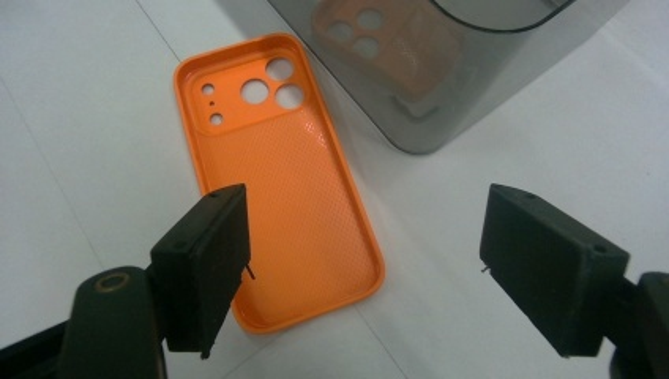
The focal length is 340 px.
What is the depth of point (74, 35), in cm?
21.4
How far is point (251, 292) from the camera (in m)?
0.171
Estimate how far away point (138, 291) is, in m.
0.062
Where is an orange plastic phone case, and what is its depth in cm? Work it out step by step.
Location: (264, 142)
Edge pixels: (222, 50), (318, 314)
Span in pixels = sqrt((318 - 222)^2 + (314 - 50)^2) = 281 px
Actual span: about 15.6 cm
Distance from the camera = focal length * actual span / span in pixels = 340 * 15.6 / 281 = 18.9 cm
